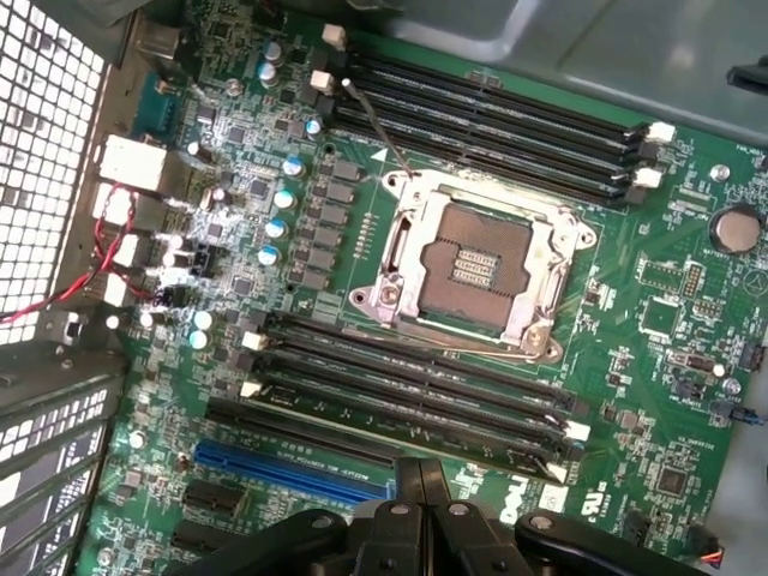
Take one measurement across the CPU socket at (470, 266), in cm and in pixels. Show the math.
Actual size ≈ 8.4 cm
Endpoints: (386, 243), (561, 292)
Apparent size = √((561 - 386)² + (292 - 243)²) = 182 px
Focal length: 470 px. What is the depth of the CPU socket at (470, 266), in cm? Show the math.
Distance from the camera = focal length · actual size / apparent size = 470 · 8.4 / 182 = 21.7 cm
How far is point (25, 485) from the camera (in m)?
0.173
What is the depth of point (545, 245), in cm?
21.6
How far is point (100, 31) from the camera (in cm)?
17.2
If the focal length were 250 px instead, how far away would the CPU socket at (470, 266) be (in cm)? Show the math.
Distance from the camera = focal length · actual size / apparent size = 250 · 8.4 / 182 = 11.5 cm
